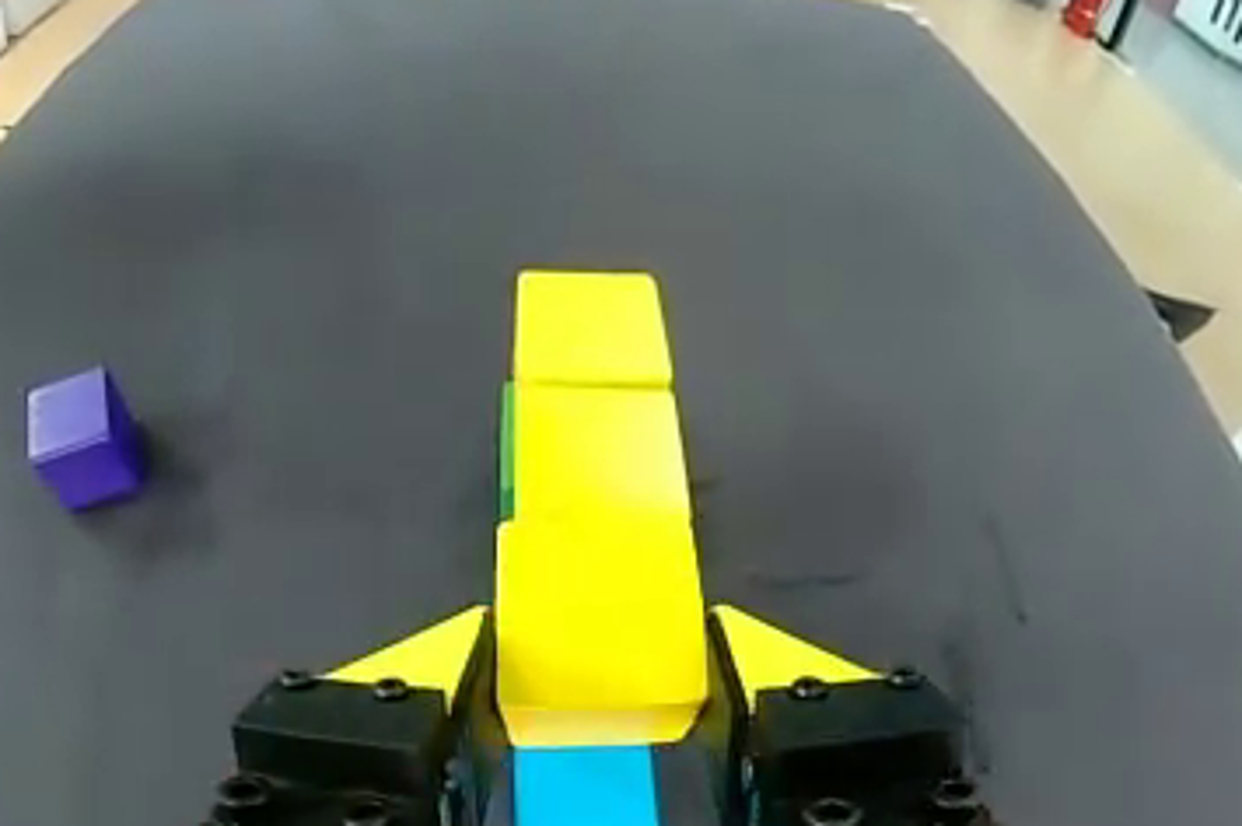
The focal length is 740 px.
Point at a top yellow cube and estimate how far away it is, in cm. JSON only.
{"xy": [586, 330], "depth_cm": 14.0}
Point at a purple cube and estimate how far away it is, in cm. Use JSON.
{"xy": [89, 453], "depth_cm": 17.8}
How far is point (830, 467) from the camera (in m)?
0.241
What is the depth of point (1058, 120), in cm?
236.2
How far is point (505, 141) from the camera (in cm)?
34.8
